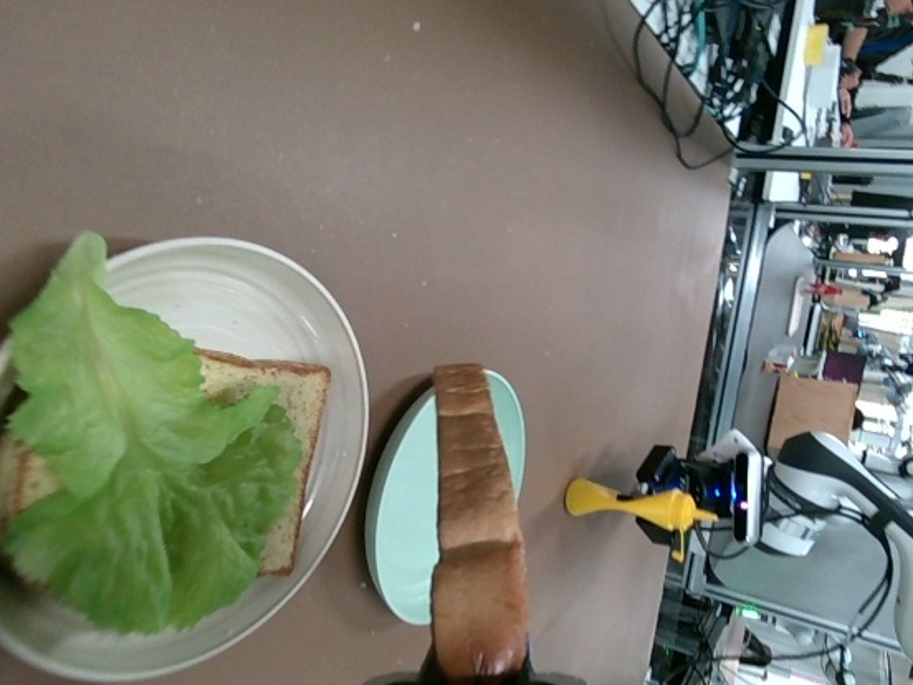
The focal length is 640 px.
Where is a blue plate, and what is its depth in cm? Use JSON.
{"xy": [402, 512], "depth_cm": 46.6}
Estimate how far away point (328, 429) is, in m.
0.37
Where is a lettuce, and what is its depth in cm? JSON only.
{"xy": [177, 480], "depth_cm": 26.9}
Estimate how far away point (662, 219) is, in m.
0.93
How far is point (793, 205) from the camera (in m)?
1.98
